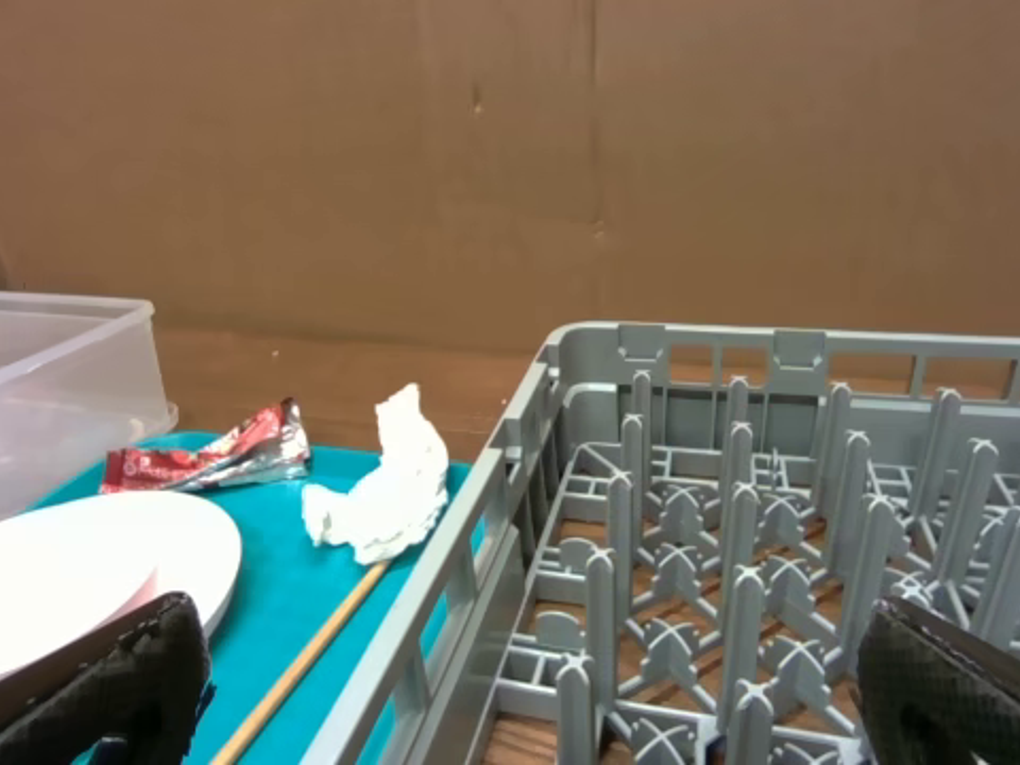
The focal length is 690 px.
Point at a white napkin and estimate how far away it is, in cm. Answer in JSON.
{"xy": [377, 519], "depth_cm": 39.3}
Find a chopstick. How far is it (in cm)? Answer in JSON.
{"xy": [302, 666], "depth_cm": 32.0}
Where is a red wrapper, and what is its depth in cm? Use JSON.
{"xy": [260, 453], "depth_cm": 46.6}
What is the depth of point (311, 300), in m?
0.72
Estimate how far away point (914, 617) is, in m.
0.08
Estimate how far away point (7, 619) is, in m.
0.35
